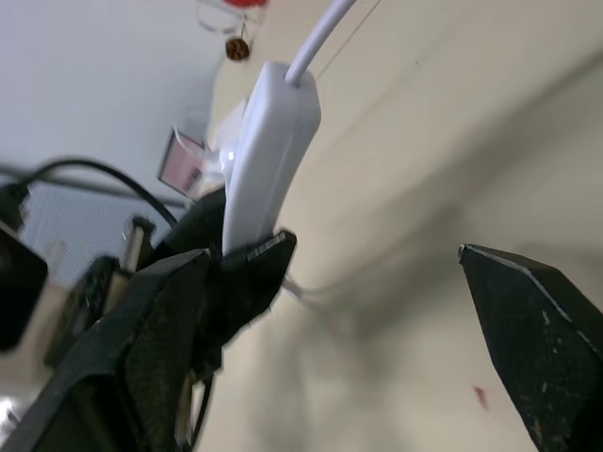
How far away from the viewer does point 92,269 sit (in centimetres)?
14.9

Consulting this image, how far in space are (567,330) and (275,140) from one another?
7.2 cm

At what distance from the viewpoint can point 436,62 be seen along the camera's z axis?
0.565 ft

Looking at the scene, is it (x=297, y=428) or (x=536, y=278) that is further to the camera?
(x=297, y=428)

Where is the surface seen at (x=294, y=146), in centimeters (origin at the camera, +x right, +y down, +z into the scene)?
(-0.1, -2.0, 9.6)

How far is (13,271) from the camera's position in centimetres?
13.5

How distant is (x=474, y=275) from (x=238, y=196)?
2.66 inches

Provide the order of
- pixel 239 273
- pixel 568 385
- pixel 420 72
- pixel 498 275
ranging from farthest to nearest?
1. pixel 420 72
2. pixel 239 273
3. pixel 498 275
4. pixel 568 385

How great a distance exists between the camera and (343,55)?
0.876ft

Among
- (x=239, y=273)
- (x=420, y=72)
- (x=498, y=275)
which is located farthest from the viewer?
(x=420, y=72)

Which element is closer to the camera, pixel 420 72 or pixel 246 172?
pixel 246 172

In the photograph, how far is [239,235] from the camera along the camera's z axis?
0.406 feet

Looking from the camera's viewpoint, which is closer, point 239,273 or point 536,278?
point 536,278

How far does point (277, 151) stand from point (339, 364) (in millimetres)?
133

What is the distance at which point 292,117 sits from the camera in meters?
0.091

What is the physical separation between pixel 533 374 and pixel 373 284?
109 mm

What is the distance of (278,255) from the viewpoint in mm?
124

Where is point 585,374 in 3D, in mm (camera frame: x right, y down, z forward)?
(45, 23, 57)

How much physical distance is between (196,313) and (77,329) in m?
0.075

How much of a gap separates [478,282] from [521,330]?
21mm

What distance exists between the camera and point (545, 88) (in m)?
0.119

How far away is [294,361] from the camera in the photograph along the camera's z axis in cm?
23.2

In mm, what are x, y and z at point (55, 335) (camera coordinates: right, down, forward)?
(-93, 42, 141)
